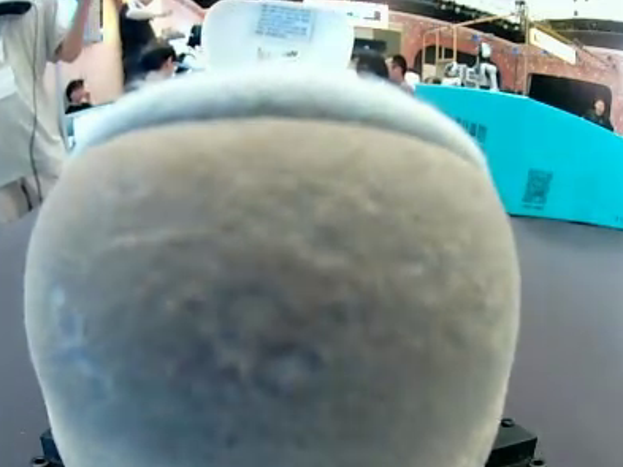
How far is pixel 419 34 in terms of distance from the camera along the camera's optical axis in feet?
16.420

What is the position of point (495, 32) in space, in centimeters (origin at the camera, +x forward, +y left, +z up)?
(465.5, -338.3, 385.0)

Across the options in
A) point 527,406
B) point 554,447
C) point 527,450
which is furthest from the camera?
point 527,406

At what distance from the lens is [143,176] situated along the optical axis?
3.8cm

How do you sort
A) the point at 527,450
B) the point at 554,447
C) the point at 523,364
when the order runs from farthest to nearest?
the point at 523,364 > the point at 554,447 > the point at 527,450

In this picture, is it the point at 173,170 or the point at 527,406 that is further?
the point at 527,406

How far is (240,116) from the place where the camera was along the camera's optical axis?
4.4 centimetres

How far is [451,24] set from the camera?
489.2 cm

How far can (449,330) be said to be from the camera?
41mm

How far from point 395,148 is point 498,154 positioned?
39.7 cm

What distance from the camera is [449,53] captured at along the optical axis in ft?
16.686

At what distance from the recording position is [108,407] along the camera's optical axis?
3.3cm

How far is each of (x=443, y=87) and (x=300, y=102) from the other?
1.794ft

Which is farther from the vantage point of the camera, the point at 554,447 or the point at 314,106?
the point at 554,447

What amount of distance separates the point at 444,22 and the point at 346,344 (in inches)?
266.06

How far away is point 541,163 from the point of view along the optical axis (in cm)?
31.9

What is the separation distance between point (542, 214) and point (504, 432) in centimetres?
37.8

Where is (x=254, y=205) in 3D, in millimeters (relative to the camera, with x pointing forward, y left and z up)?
(39, 7, 3)

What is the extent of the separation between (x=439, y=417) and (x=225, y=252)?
0.036 m

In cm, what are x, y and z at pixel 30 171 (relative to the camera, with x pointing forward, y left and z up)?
(64.7, 73.2, 20.2)

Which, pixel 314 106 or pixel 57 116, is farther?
pixel 57 116

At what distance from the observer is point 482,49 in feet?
11.633

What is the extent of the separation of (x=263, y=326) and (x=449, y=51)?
6577 millimetres
